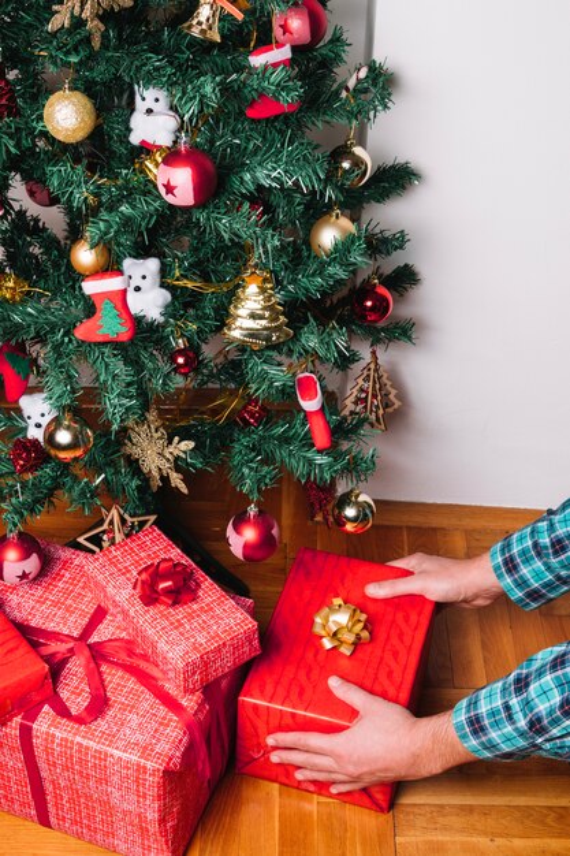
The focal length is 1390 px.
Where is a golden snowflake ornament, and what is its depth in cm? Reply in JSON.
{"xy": [156, 451], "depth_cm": 156.3}
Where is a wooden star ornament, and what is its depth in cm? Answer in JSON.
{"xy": [114, 528], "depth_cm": 162.0}
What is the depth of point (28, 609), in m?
1.52
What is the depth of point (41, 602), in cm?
152.5
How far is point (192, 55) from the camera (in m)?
1.39
